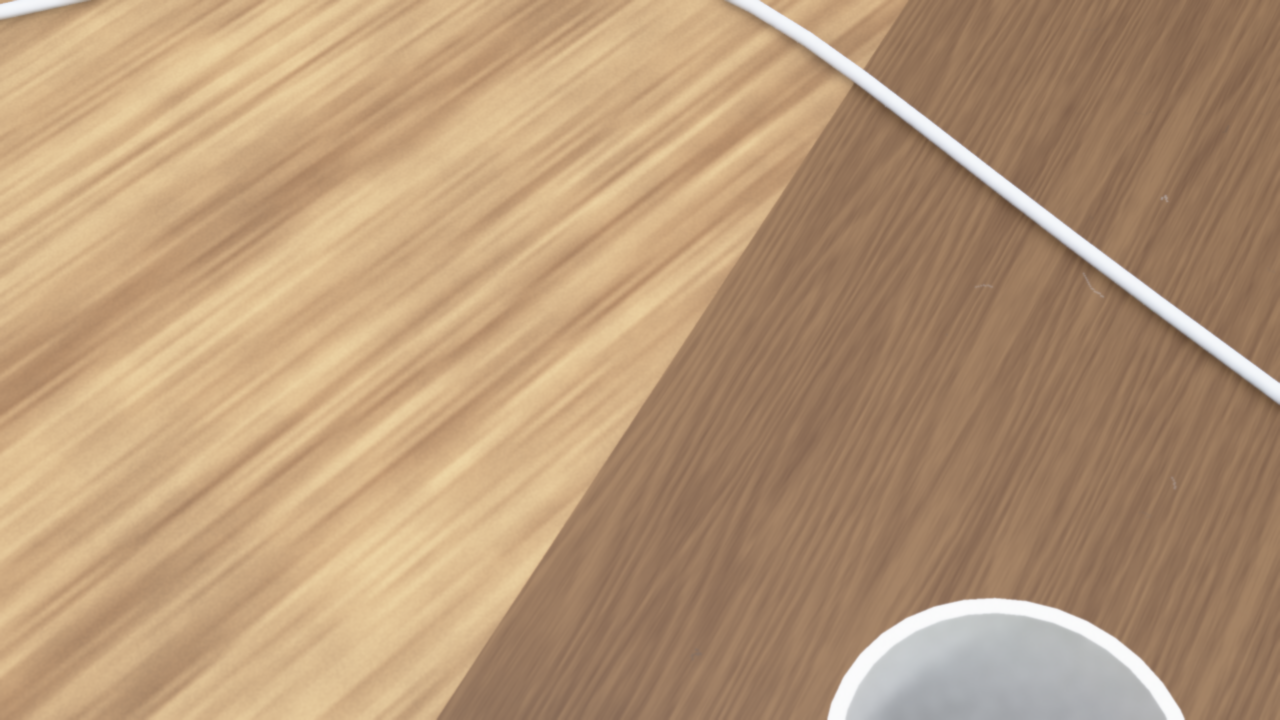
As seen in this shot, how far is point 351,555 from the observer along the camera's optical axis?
51.2cm

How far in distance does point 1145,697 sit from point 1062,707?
30mm

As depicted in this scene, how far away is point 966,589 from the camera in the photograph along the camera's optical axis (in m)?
0.509

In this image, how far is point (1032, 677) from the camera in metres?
0.407

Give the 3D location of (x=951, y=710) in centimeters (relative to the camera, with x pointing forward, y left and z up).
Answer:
(42.4, -6.6, -7.4)

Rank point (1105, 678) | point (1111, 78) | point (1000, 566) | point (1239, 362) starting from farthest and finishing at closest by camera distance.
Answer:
point (1111, 78) > point (1239, 362) > point (1000, 566) > point (1105, 678)

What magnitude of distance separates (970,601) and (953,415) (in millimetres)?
154

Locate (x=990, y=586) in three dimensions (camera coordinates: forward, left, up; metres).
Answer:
(0.509, -0.089, -0.058)

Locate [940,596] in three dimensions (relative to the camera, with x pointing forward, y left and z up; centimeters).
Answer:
(50.7, -7.6, -6.0)

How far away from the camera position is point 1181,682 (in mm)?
495

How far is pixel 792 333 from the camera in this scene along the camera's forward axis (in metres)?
0.554

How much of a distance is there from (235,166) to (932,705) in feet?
0.905

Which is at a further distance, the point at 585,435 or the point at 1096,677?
the point at 585,435

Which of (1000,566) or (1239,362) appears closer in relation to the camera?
(1000,566)

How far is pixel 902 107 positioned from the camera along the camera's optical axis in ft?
1.960

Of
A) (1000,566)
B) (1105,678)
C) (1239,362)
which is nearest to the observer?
(1105,678)

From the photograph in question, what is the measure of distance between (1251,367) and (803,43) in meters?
0.168

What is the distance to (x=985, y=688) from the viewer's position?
0.415 m

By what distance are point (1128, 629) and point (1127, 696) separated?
118mm

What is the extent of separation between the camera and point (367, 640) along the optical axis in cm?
49.8

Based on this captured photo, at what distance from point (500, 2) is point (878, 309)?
16.2cm

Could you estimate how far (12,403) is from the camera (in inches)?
21.13
